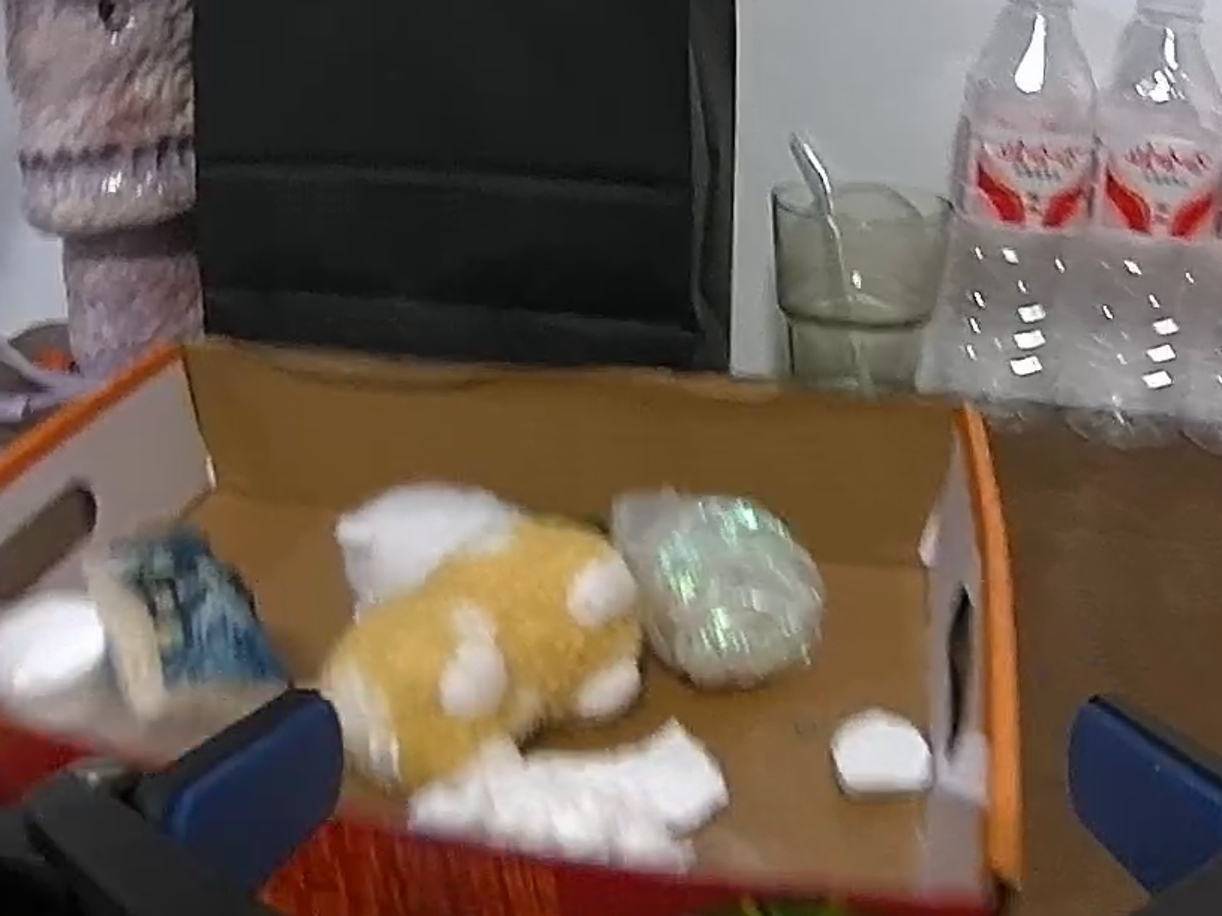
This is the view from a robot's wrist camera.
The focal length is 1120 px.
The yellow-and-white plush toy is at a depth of 29.8 centimeters.
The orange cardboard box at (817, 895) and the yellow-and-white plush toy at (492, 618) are 13.3 centimeters apart.
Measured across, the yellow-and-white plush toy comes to 9.1 centimeters.
